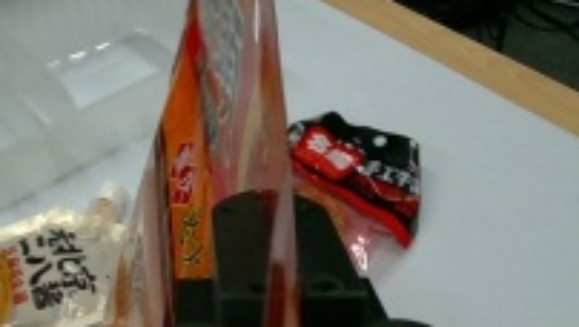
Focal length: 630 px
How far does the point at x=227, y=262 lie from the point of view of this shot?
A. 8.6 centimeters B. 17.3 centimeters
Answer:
A
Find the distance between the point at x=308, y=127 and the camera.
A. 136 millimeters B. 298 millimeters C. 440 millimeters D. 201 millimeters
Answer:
C
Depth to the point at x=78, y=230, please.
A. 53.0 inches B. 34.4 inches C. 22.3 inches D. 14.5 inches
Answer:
D
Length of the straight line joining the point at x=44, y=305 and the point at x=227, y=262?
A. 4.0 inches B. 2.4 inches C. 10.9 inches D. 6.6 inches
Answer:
C
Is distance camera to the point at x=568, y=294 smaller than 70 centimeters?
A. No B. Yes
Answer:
B
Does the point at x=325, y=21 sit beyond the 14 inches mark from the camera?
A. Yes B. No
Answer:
A
